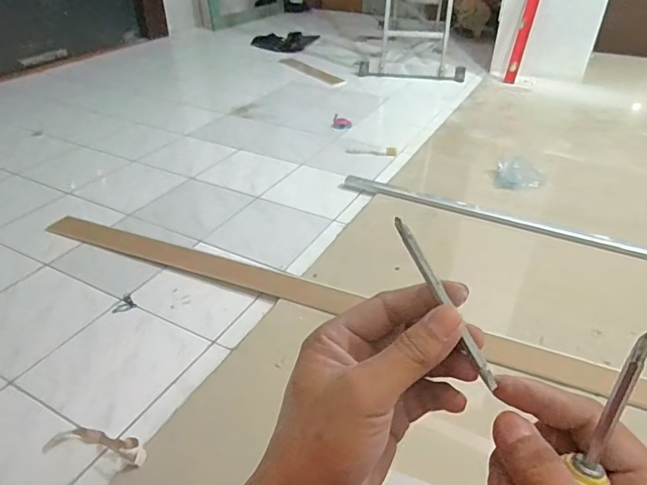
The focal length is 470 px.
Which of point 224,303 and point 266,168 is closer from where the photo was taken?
point 224,303

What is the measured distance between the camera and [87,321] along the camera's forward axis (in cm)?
116.3

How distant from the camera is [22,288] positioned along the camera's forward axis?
129.4 centimetres

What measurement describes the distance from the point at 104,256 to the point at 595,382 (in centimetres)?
132.9

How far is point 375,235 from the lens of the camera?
4.765 feet

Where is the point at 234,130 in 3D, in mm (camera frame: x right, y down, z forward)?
(-407, -516, 2169)

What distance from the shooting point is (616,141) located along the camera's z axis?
222.5 cm

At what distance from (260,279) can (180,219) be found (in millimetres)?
440

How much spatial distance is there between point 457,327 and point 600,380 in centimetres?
97.3

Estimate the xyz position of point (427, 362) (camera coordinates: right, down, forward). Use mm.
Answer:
(52, 60, 237)

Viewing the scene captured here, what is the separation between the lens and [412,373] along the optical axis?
234mm

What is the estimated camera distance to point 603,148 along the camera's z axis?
214.7 centimetres

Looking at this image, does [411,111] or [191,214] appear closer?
[191,214]

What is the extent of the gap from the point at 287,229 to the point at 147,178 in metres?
0.623

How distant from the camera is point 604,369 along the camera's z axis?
3.363 ft

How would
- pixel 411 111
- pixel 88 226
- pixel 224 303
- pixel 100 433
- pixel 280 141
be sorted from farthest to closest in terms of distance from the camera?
pixel 411 111 > pixel 280 141 > pixel 88 226 > pixel 224 303 > pixel 100 433

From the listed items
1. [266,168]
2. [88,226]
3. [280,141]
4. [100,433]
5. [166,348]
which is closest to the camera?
[100,433]

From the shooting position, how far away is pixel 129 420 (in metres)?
0.938

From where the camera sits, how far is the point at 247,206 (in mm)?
1613

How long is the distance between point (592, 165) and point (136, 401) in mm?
2016

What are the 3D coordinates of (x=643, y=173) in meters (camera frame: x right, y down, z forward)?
(1.359, -0.295, 2.007)

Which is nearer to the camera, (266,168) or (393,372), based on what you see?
(393,372)

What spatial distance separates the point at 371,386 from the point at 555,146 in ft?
7.438
